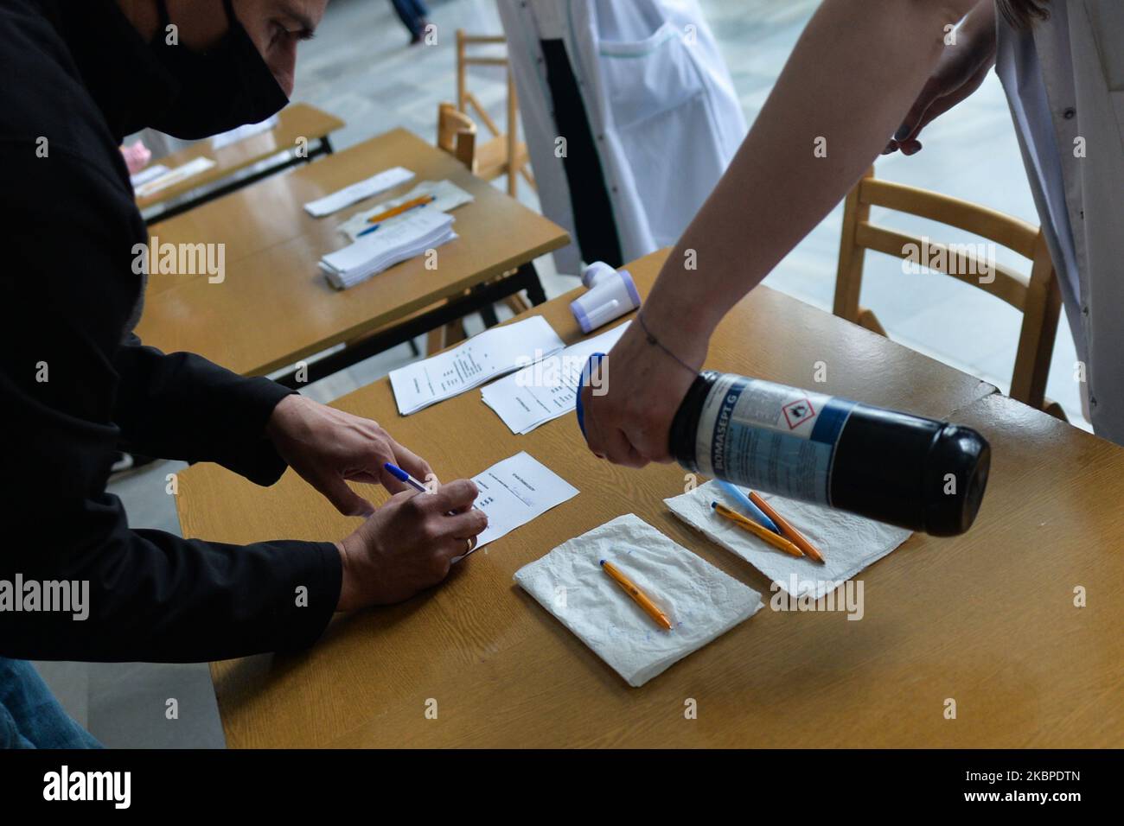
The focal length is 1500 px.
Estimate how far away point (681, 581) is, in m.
1.771
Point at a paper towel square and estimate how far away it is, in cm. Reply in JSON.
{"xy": [618, 613], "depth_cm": 175.6}
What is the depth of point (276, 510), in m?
2.049
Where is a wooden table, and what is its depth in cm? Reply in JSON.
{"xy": [293, 244], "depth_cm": 295.9}
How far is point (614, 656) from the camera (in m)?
1.706
